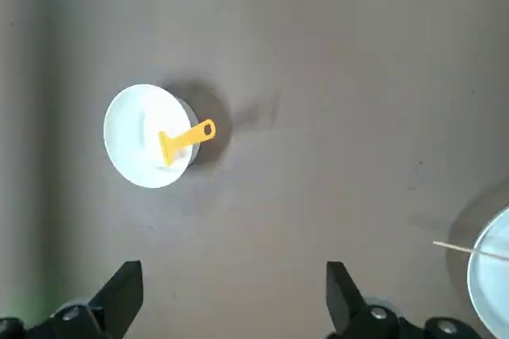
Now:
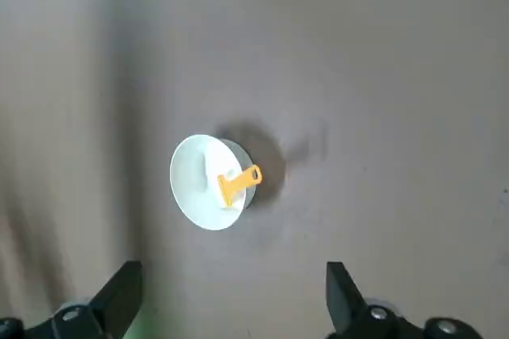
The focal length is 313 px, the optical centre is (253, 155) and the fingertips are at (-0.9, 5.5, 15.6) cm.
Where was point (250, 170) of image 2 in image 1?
[202, 125]
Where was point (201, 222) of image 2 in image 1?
[135, 179]
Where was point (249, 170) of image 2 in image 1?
[201, 125]
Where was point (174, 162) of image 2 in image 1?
[110, 113]
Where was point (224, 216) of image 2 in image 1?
[162, 175]
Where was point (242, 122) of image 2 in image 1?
[192, 78]
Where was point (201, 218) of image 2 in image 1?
[135, 175]
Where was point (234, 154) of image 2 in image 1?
[183, 108]
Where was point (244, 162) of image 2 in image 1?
[191, 119]
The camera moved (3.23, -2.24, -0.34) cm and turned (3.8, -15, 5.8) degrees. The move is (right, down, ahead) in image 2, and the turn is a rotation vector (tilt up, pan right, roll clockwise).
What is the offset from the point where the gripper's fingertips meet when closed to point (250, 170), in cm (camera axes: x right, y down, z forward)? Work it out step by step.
In image 1: (202, 125)
Lens distortion: small
Without the rotation = (202, 125) rotated by (-3.8, 15, -5.8) degrees = (283, 147)
Parallax in x = 283 - 250 = 33 px
Pixels from centre = 283 - 253 = 30 px
Depth = (focal length × move right - pixels from centre × move ahead) / parallax = (313 × 3.23 - 30 × (-0.34)) / 33 = (1010.99 - (-10.2)) / 33 = 1021.19 / 33 = 30.9 cm
Right of the camera = (x - centre x) × depth / focal length = (250 - 253) × 30.9 / 313 = -0.3 cm
Down from the camera = (y - centre y) × depth / focal length = (170 - 155) × 30.9 / 313 = 1.5 cm
From the fingertips = (right, down, depth) - fingertips = (-0.3, 1.5, 30.9) - (-0.9, 5.5, 15.6) = (0.6, -4.0, 15.3) cm
If I closed now, would that point be between the fingertips? no
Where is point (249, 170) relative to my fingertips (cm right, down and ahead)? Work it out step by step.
In image 1: (201, 125)
Lens distortion: small
Without the rotation = (201, 125) rotated by (-3.8, 15, -5.8) degrees = (282, 147)
Parallax in x = 282 - 249 = 33 px
Pixels from centre = 282 - 253 = 29 px
Depth = (focal length × move right - pixels from centre × move ahead) / parallax = (313 × 3.23 - 29 × (-0.34)) / 33 = (1010.99 - (-9.86)) / 33 = 1020.85 / 33 = 30.9 cm
Right of the camera = (x - centre x) × depth / focal length = (249 - 253) × 30.9 / 313 = -0.4 cm
Down from the camera = (y - centre y) × depth / focal length = (170 - 155) × 30.9 / 313 = 1.5 cm
From the fingertips = (right, down, depth) - fingertips = (-0.4, 1.5, 30.9) - (-0.9, 5.5, 15.6) = (0.5, -4.0, 15.3) cm
If I closed now, would that point be between the fingertips? no
